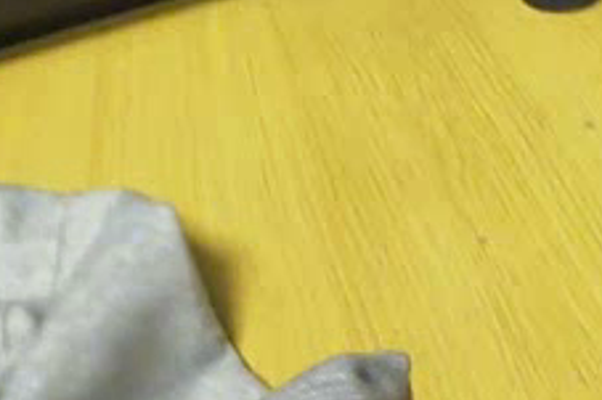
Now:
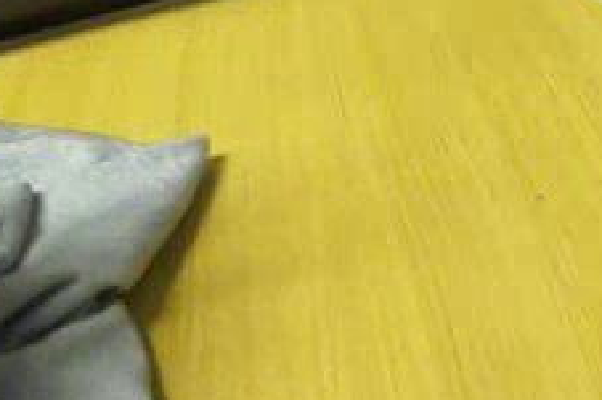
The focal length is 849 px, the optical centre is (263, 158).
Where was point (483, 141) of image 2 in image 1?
[417, 176]
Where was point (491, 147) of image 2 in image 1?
[426, 181]
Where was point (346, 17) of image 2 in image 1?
[265, 38]
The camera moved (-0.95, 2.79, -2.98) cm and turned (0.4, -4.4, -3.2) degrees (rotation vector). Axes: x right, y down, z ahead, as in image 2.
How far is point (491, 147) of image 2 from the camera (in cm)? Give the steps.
Match in image 1: (426, 181)
Lens distortion: too large to triangulate
Depth ≈ 43.7 cm
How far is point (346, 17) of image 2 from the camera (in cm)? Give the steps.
Match in image 1: (265, 38)
Lens distortion: too large to triangulate
Depth ≈ 60.1 cm
